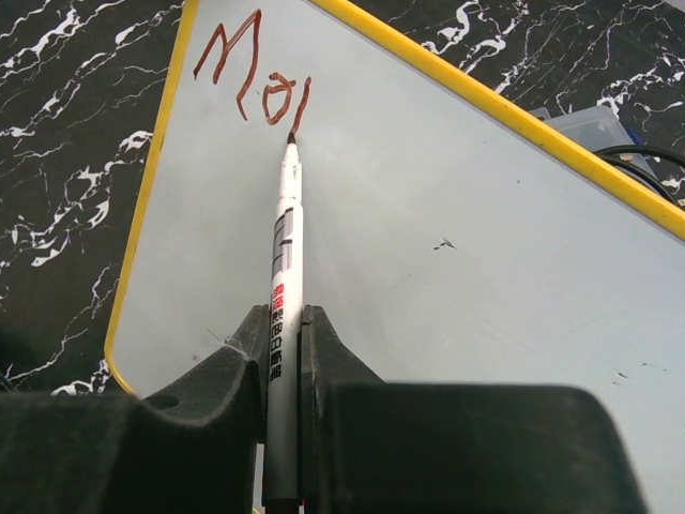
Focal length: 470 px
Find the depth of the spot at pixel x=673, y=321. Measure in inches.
~5.8 in
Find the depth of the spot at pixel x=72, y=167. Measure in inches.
~15.2 in
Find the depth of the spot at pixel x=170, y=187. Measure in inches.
~8.5 in
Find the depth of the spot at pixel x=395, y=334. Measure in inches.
~7.6 in
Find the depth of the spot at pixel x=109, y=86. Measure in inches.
~16.5 in
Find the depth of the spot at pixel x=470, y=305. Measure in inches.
~6.8 in
